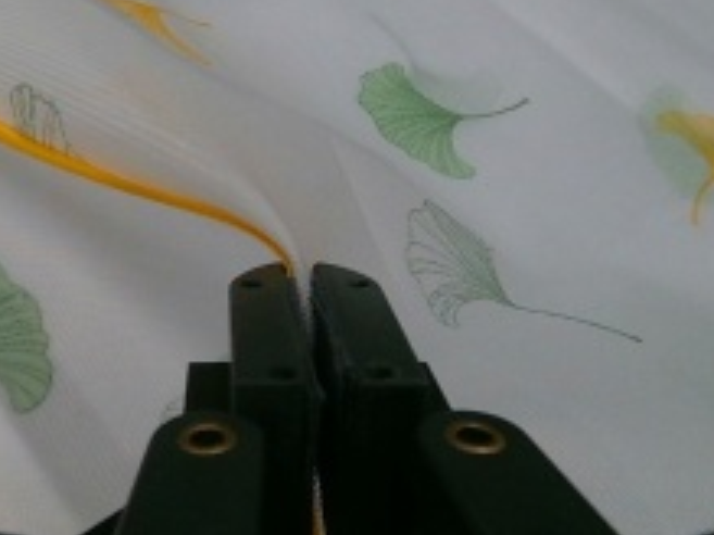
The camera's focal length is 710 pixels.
- Is point (624, 389) at less than 0.4 m from the camera?
= Yes
- What depth does the camera see point (431, 194) at, in meters? Just the number.
= 0.229
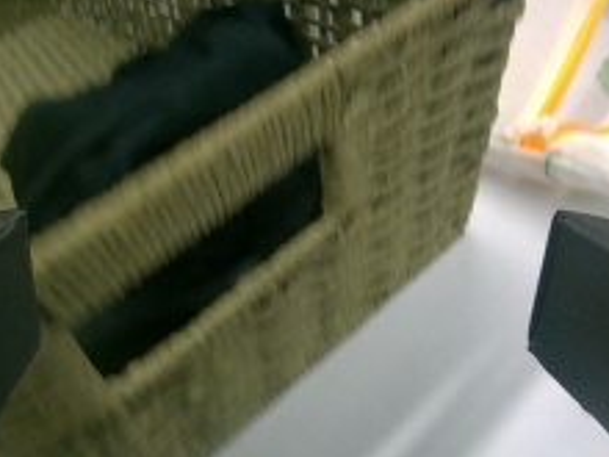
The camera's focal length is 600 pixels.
- Is point (477, 164) at less than 0.34 m from the camera?
= Yes
- What depth does the camera see point (413, 48) at, in meters? Just the number.
= 0.170
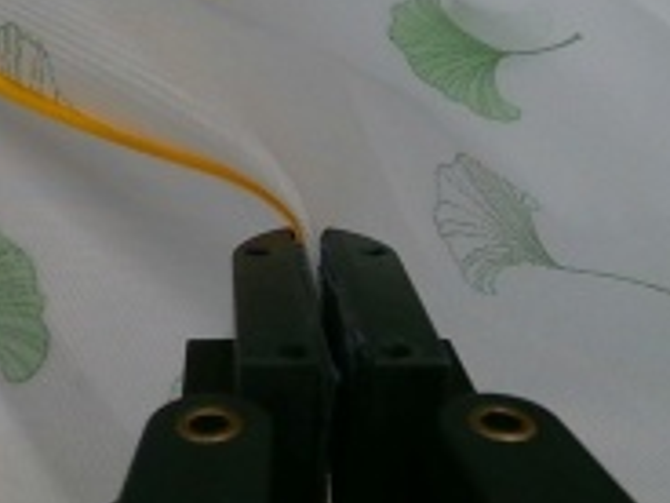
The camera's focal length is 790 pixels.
- Is point (194, 307) at less than 0.35 m from the camera?
= Yes
- What depth does the camera see point (456, 256) at, in meters? Just the number.
= 0.203
